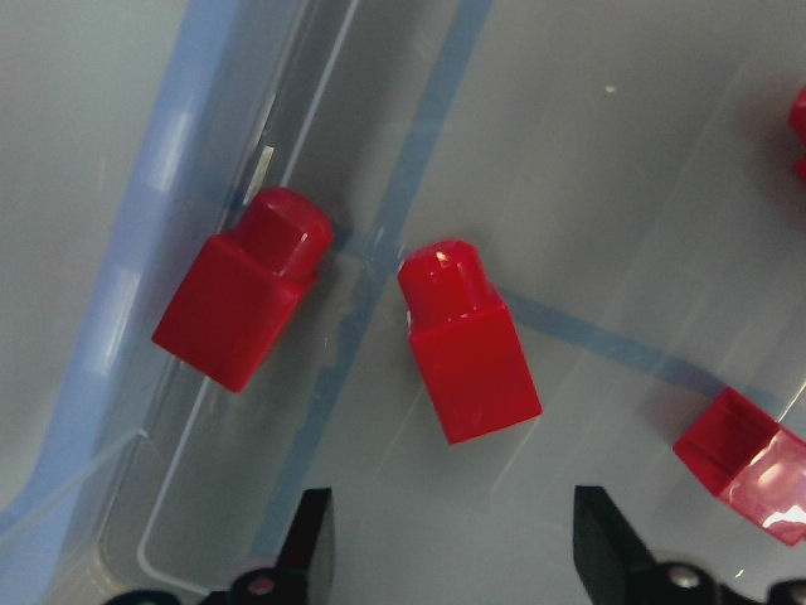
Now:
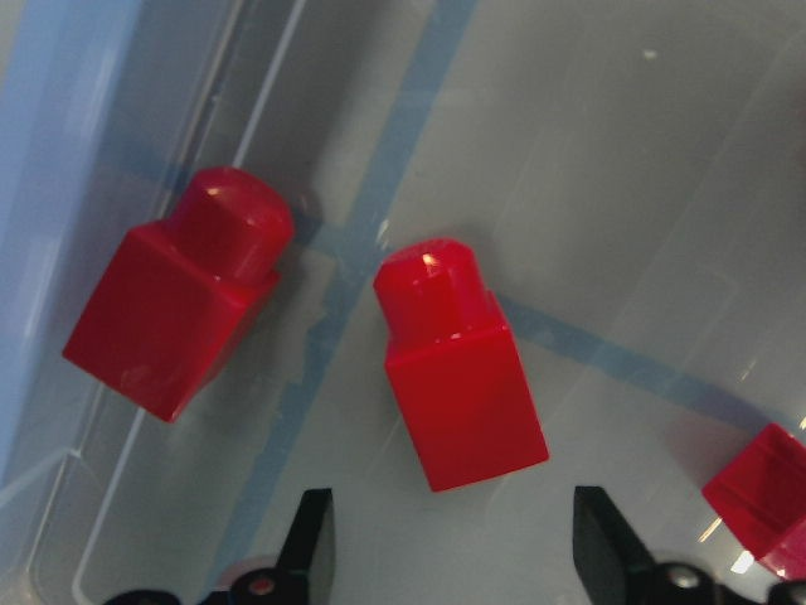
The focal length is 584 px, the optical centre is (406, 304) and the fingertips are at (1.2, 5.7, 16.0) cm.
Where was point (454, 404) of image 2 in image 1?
[465, 370]
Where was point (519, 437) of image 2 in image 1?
[517, 395]
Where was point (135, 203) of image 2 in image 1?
[203, 222]
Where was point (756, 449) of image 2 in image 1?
[716, 410]
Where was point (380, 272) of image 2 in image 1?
[403, 267]
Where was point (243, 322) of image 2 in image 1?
[294, 310]
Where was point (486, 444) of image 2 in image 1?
[492, 402]
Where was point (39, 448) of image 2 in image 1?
[118, 427]
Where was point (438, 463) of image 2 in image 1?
[454, 419]
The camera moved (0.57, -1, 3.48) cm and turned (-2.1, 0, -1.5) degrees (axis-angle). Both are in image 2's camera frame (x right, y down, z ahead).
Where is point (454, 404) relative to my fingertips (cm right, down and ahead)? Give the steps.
Match in image 1: (465, 370)
Lens distortion: small
Corrected for the turn = (465, 370) rotated by (2.1, 0, 1.5) degrees = (463, 350)
Parallax in y = 350 - 404 = -54 px
Pixels from centre = 350 - 304 = 46 px
Depth = (focal length · move down - pixels from centre · move ahead) / parallax = (584 · (-1) - 46 · 3.48) / (-54) = (-584 - 160.08) / (-54) = -744.08 / (-54) = 13.8 cm
Right of the camera = (x - centre x) · depth / focal length = (454 - 406) · 13.8 / 584 = 1.1 cm
Down from the camera = (y - centre y) · depth / focal length = (404 - 304) · 13.8 / 584 = 2.4 cm
From the fingertips = (right, down, depth) - fingertips = (1.1, 2.4, 13.8) - (1.2, 5.7, 16.0) = (-0.1, -3.3, -2.2) cm
Between the fingers? no
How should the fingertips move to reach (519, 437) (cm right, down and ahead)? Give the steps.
Match in image 1: (517, 395)
Lens distortion: small
Corrected for the turn = (517, 395) rotated by (2.1, 0, 1.5) degrees = (514, 376)
Parallax in y = 376 - 437 = -61 px
Pixels from centre = 376 - 304 = 72 px
Depth = (focal length · move down - pixels from centre · move ahead) / parallax = (584 · (-1) - 72 · 3.48) / (-61) = (-584 - 250.56) / (-61) = -834.56 / (-61) = 13.7 cm
Right of the camera = (x - centre x) · depth / focal length = (519 - 406) · 13.7 / 584 = 2.7 cm
Down from the camera = (y - centre y) · depth / focal length = (437 - 304) · 13.7 / 584 = 3.1 cm
From the fingertips = (right, down, depth) - fingertips = (2.7, 3.1, 13.7) - (1.2, 5.7, 16.0) = (1.5, -2.6, -2.3) cm
Between the fingers? no
